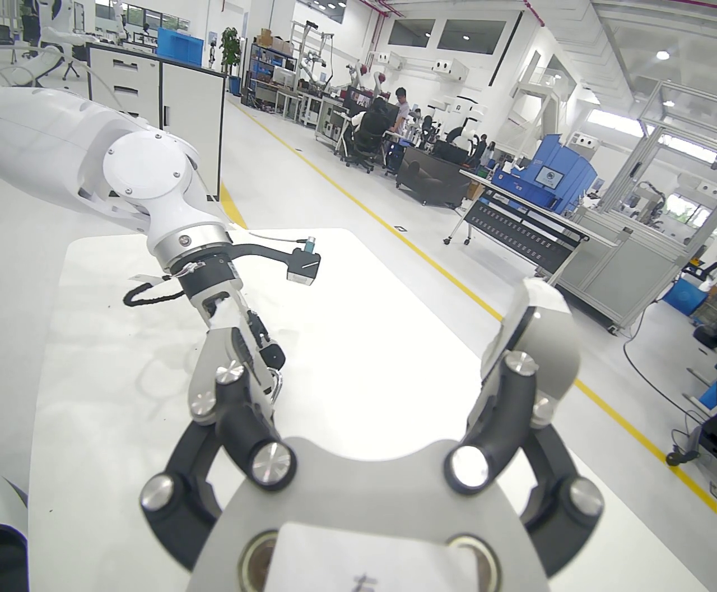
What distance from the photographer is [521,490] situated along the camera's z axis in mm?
310

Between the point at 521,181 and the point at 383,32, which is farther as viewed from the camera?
the point at 383,32

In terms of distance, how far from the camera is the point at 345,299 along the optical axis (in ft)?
1.714

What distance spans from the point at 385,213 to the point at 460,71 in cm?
435.6

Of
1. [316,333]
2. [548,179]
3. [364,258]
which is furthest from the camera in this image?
[548,179]

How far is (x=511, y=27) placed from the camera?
4.513 m

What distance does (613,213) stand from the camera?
2.148 m

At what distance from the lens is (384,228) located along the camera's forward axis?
279.4 cm

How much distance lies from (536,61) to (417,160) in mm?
3305

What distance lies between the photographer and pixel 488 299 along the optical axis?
2127 millimetres

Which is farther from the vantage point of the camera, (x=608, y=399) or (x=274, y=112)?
(x=274, y=112)

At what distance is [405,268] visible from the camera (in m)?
2.177

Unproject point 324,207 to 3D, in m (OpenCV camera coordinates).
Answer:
(-0.308, -0.764, 2.764)

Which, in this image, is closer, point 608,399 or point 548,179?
point 608,399

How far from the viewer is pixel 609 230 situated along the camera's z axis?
2151 mm

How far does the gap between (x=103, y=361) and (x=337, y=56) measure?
724.4 cm

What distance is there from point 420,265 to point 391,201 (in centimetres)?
168.1

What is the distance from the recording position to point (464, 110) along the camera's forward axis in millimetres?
3672

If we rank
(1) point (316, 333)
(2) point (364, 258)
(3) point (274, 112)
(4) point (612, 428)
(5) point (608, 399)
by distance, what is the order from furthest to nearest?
(3) point (274, 112) > (5) point (608, 399) > (4) point (612, 428) > (2) point (364, 258) > (1) point (316, 333)

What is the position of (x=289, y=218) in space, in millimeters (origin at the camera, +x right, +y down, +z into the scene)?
(-563, -549, 2336)

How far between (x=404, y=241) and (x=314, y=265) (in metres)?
2.410

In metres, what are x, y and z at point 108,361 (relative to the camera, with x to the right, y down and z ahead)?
(-0.294, 0.096, 0.303)

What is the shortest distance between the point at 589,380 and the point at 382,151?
15.923ft
